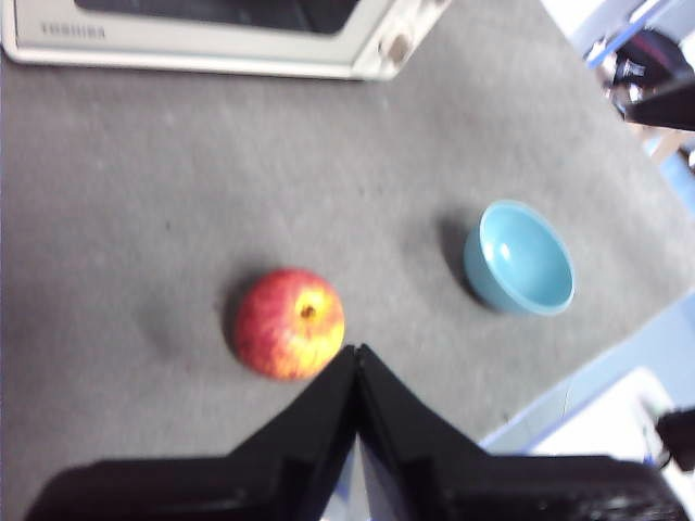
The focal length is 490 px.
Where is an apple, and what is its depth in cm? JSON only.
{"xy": [288, 323], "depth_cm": 34.1}
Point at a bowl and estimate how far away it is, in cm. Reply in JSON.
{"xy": [521, 257], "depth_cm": 53.2}
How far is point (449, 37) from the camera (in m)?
0.717
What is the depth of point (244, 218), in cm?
41.4
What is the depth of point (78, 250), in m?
0.339
